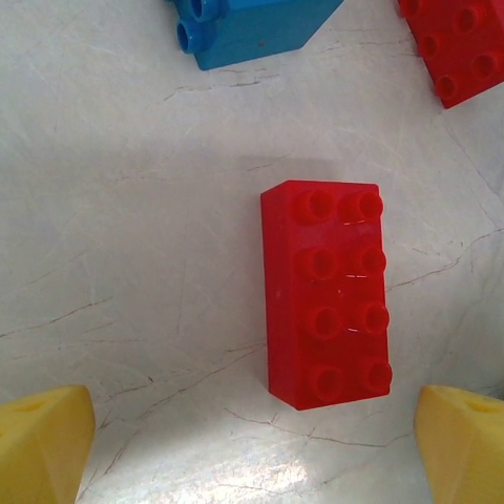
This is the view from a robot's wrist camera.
To drag a selection box from the center of the blue lego seen at 226,32 to the center of the red lego seen at 321,226 in top-origin pixel coordinates, would the y displacement be positive or negative?
Answer: positive
If each object's y is its pixel distance from the top edge of the image, which is farther from zero, the red lego seen at 321,226 or the blue lego seen at 226,32?
Answer: the red lego
